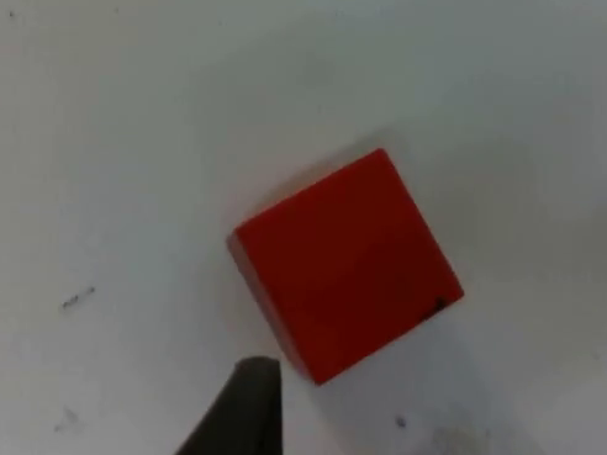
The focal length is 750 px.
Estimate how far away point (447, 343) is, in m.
0.254
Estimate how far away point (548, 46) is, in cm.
27.6
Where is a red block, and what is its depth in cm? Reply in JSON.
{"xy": [344, 266], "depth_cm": 20.1}
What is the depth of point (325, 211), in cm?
20.2
